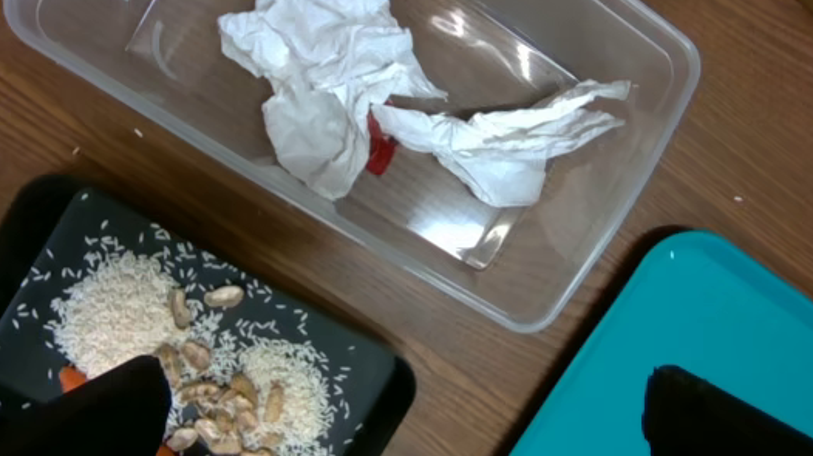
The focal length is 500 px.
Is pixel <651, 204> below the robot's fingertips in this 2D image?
no
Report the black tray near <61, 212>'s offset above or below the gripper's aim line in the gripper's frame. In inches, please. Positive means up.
-2.9
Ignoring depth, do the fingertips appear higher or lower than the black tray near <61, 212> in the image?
lower
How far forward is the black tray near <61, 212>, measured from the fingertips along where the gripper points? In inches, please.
8.7
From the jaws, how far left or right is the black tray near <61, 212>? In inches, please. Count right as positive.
-9.0
